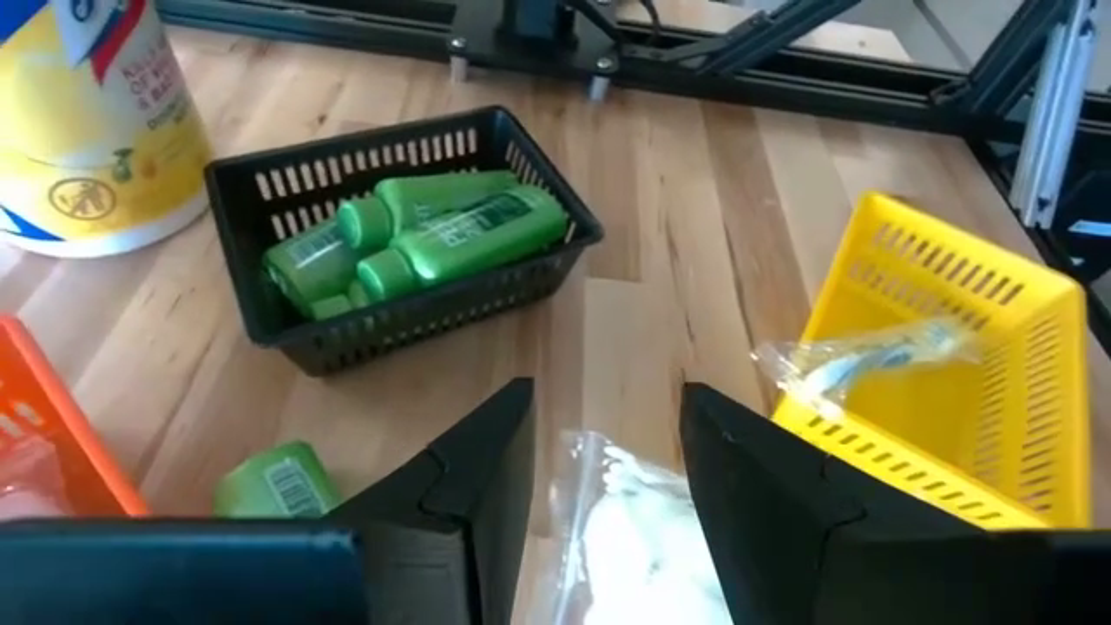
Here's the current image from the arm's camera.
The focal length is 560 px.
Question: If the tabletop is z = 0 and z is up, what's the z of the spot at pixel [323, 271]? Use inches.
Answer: ~1.2 inches

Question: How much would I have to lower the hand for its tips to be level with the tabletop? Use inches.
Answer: ~5.4 inches

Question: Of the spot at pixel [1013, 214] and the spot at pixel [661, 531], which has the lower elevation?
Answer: The spot at pixel [1013, 214]

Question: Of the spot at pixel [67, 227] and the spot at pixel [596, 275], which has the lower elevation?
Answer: The spot at pixel [596, 275]

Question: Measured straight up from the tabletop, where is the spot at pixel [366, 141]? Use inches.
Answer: ~2.0 inches

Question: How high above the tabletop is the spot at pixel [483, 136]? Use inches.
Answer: ~1.6 inches

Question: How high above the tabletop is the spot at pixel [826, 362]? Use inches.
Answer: ~2.6 inches

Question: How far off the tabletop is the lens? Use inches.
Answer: ~9.2 inches

